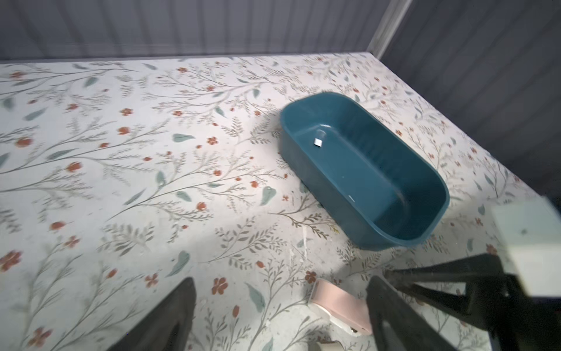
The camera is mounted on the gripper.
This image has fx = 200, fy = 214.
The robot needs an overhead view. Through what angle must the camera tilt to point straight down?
About 38 deg.
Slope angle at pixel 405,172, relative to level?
About 85 deg.
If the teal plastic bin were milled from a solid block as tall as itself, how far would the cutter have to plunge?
About 6.3 cm.
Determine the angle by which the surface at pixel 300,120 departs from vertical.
About 7 deg.
